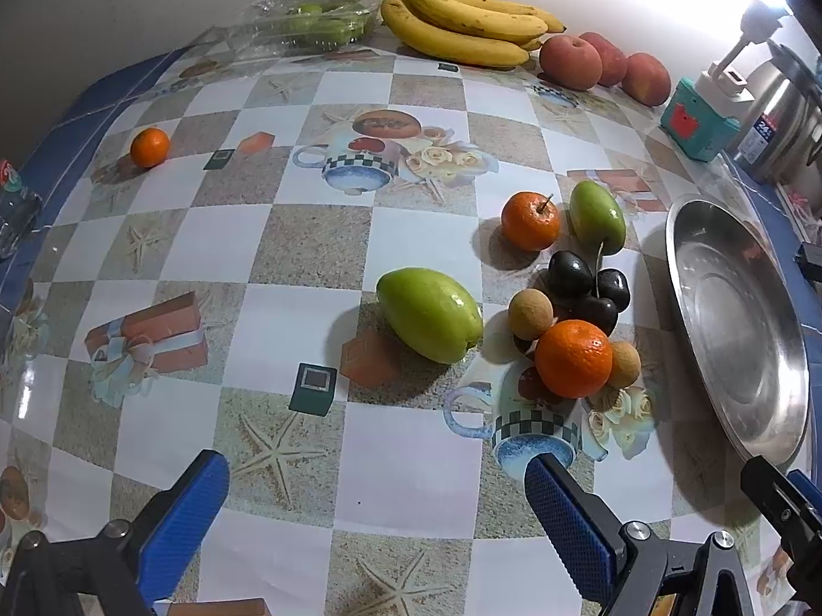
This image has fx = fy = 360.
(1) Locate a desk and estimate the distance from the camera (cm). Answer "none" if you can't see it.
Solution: (310, 242), 20.4 centimetres
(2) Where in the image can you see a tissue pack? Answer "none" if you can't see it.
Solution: none
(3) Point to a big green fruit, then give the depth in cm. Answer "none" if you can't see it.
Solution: (429, 321), 15.2 centimetres
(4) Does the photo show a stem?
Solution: Yep
